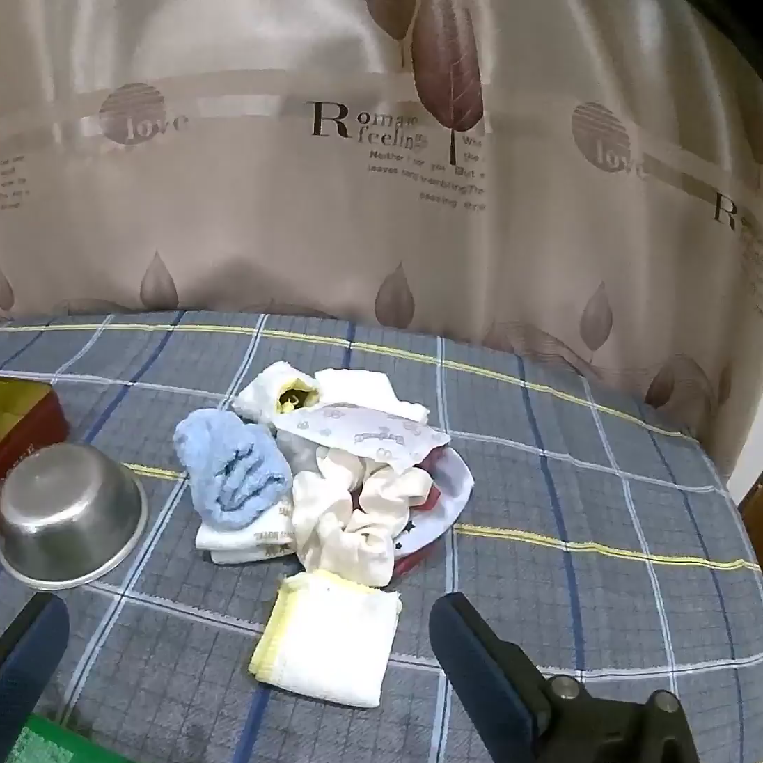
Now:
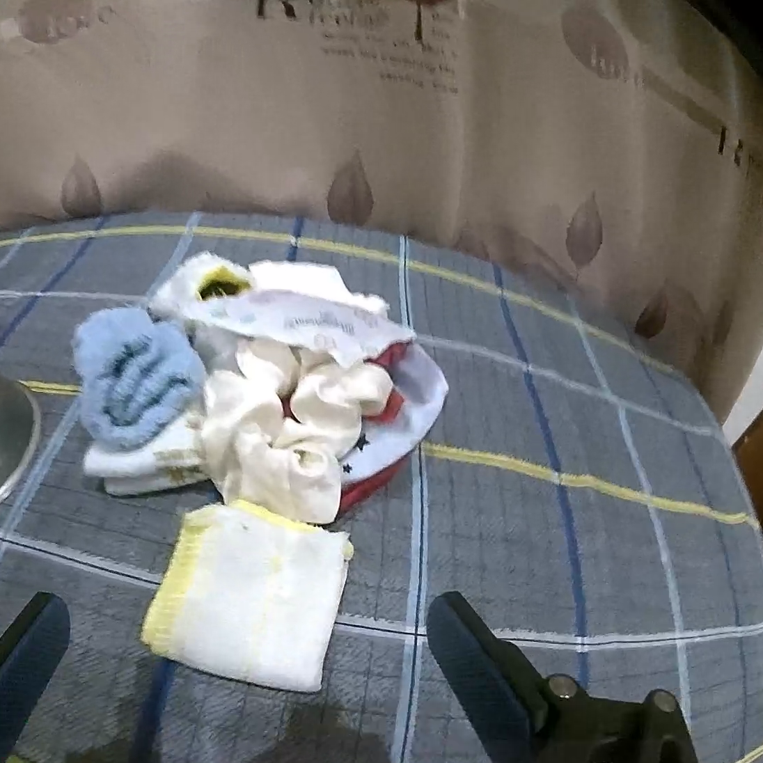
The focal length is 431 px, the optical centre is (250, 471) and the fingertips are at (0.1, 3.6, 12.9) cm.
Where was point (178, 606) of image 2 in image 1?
[278, 647]
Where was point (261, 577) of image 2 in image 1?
[337, 626]
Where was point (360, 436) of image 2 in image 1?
[408, 521]
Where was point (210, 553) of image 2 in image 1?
[301, 608]
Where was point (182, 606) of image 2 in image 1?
[281, 647]
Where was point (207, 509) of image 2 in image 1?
[300, 576]
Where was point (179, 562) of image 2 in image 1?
[278, 615]
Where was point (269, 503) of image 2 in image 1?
[341, 572]
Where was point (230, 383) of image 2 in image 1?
[313, 483]
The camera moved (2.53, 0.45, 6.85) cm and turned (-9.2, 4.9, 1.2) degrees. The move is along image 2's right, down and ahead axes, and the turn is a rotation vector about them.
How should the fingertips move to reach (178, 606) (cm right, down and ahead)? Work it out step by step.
Match in image 1: (278, 647)
Lens distortion: too large to triangulate
Estimated depth ≈ 15.7 cm
Right of the camera ≈ -2.7 cm
Down from the camera ≈ 5.1 cm
From the fingertips = (right, down, depth) − fingertips = (-2.7, 5.1, 15.7) − (0.1, 3.6, 12.9) = (-2.8, 1.5, 2.8) cm
Would the fingertips close on that exact spot? no
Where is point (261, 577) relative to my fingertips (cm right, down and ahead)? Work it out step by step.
Match in image 1: (337, 626)
Lens distortion: too large to triangulate
Estimated depth ≈ 16.1 cm
Right of the camera = (x − centre x) × depth / focal length = (261 − 250) × 16.1 / 431 = 0.4 cm
Down from the camera = (y − centre y) × depth / focal length = (577 − 471) × 16.1 / 431 = 4.0 cm
From the fingertips = (right, down, depth) − fingertips = (0.4, 4.0, 16.1) − (0.1, 3.6, 12.9) = (0.3, 0.4, 3.2) cm
Would the fingertips close on that exact spot? no
